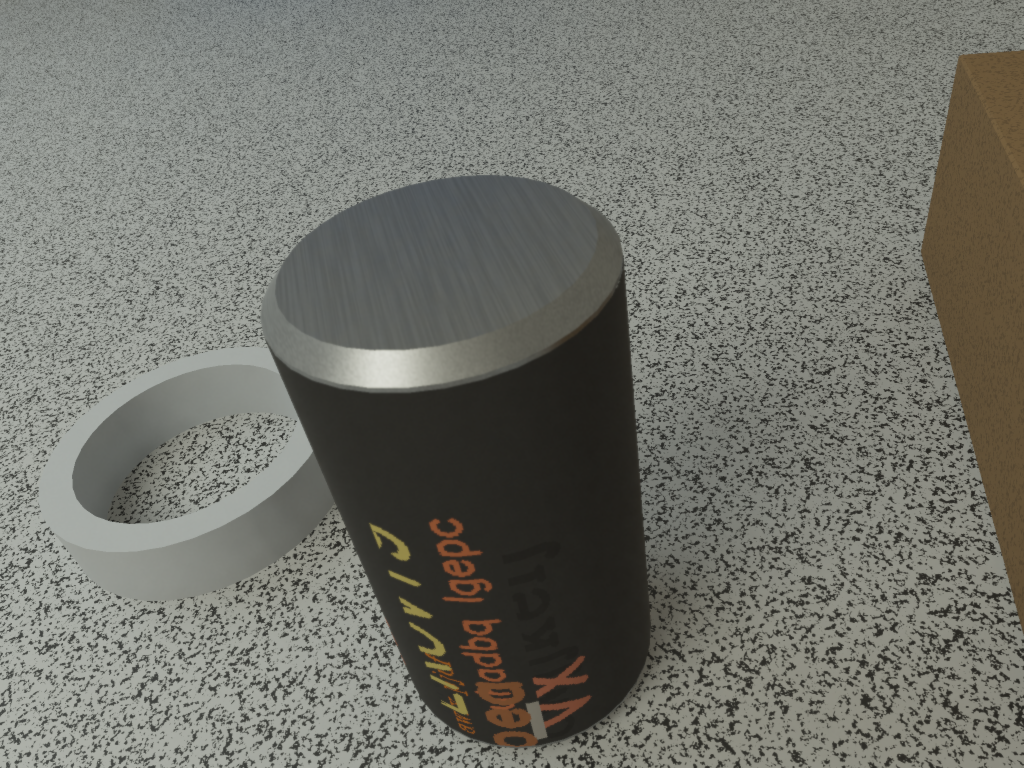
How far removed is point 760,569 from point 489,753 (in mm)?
89

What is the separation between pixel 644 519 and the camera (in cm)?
24.7

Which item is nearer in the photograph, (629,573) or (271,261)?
(629,573)

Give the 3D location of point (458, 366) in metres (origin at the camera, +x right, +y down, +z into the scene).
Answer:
(-0.008, -0.003, 0.122)

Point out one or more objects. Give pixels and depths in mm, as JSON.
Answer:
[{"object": "can", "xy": [479, 442], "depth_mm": 131}]

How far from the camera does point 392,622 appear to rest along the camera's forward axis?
0.595 ft

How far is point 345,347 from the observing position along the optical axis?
0.414 ft

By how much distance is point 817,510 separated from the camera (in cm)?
24.0

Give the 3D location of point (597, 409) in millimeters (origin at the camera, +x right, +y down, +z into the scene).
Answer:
(15, 4, 141)

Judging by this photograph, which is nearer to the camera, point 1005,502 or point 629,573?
point 629,573

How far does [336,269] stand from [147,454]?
199mm

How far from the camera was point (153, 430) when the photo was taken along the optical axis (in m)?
0.30

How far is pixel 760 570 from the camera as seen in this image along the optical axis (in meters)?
0.23

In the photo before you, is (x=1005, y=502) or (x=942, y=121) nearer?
(x=1005, y=502)

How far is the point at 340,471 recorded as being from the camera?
14.5 cm

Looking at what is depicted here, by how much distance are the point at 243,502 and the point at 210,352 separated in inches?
3.46

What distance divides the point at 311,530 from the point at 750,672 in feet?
0.46

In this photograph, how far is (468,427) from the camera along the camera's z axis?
5.05 inches
